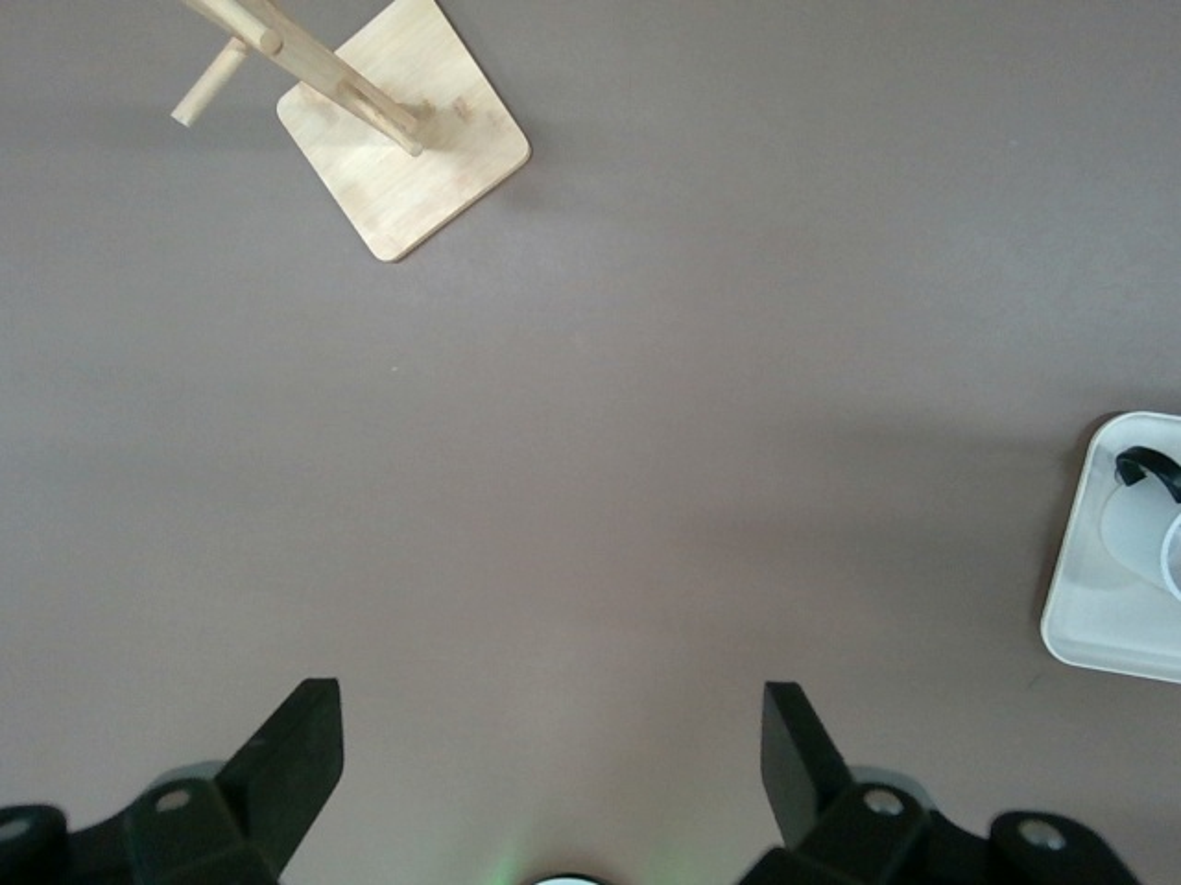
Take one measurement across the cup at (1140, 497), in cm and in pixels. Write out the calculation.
Physical span ≈ 10.2 cm
Edges: (1140, 447), (1140, 578)
Span in the image = 578 − 447 = 131 px
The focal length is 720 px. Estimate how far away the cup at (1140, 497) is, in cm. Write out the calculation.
Depth = focal length × physical span / span in the image = 720 × 10.2 / 131 = 56.1 cm
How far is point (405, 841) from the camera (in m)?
0.72
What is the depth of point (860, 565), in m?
0.62
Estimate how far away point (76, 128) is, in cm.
62.8
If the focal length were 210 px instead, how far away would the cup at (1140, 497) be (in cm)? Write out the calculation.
Depth = focal length × physical span / span in the image = 210 × 10.2 / 131 = 16.4 cm
